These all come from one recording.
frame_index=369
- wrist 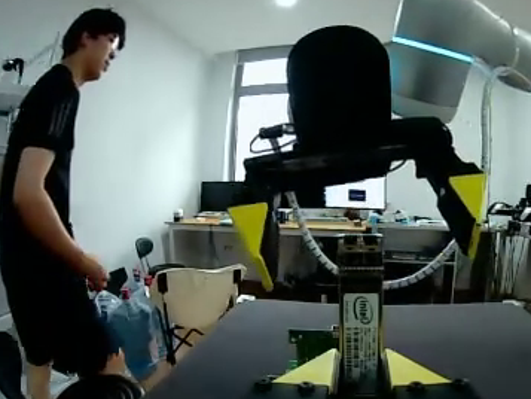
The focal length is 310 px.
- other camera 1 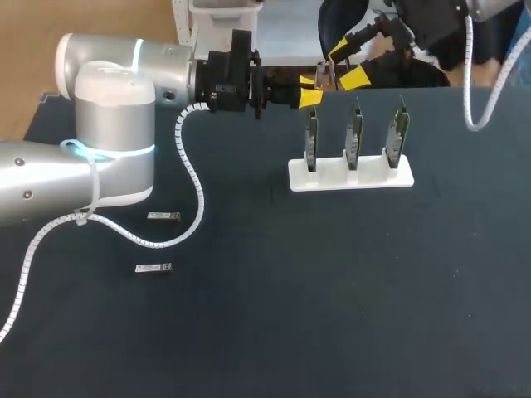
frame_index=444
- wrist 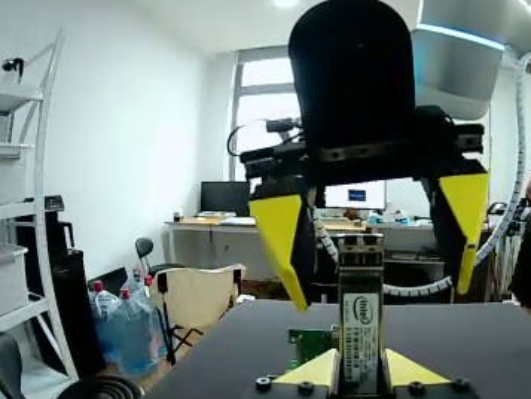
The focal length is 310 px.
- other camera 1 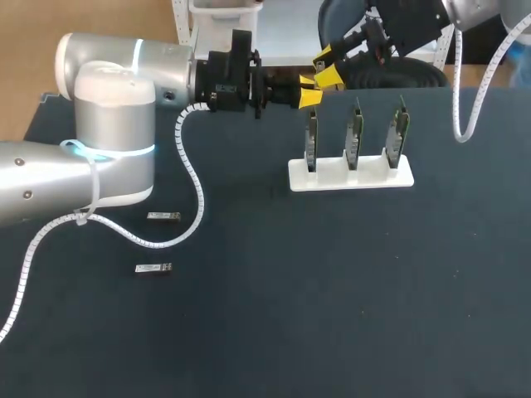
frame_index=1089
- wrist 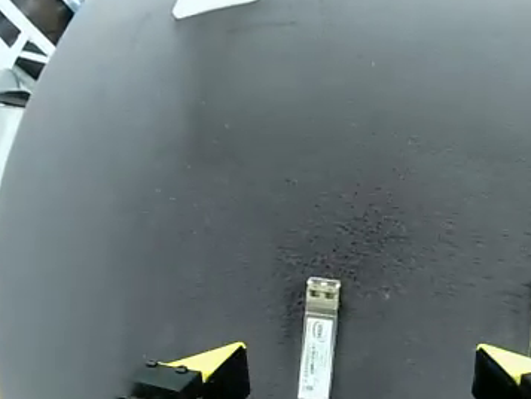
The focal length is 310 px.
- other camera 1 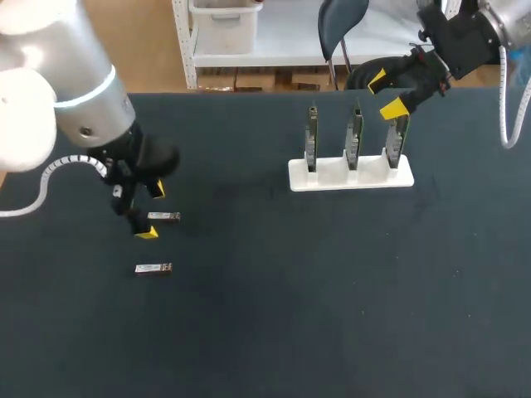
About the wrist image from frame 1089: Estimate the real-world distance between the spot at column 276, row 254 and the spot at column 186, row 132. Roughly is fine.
0.1 meters

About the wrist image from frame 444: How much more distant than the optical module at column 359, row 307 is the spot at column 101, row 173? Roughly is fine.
2.1 meters

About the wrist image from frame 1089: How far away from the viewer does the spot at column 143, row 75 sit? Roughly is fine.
0.2 meters

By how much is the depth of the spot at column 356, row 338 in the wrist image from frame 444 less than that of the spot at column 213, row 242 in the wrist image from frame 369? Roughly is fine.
3.3 meters

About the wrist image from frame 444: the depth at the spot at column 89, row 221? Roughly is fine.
2.1 meters

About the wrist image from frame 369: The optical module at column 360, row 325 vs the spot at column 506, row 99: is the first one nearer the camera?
yes

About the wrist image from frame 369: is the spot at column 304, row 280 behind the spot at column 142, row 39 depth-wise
yes

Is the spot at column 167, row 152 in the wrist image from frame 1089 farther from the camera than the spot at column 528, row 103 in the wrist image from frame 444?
no

